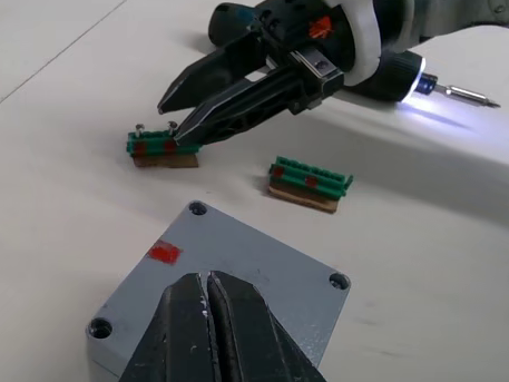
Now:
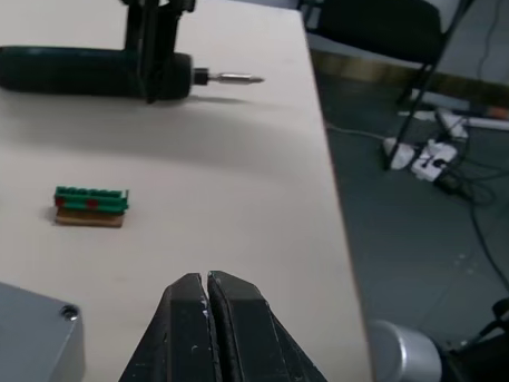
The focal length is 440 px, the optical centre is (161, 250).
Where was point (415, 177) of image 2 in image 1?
out of view
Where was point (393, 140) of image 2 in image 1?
out of view
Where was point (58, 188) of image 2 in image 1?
[279, 158]
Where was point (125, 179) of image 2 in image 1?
[341, 165]
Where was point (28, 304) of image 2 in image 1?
[292, 264]
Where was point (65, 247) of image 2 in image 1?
[277, 219]
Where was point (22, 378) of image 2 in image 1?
[293, 338]
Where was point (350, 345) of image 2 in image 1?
out of view
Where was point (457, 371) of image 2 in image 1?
out of view
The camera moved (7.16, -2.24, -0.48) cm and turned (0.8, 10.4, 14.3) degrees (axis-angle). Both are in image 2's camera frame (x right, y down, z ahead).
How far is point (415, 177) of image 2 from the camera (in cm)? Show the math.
Same point in image 1: out of view, so can't triangulate
Estimated depth ≈ 139.3 cm
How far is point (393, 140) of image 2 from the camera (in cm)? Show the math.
Same point in image 1: out of view, so can't triangulate
Estimated depth ≈ 140.7 cm
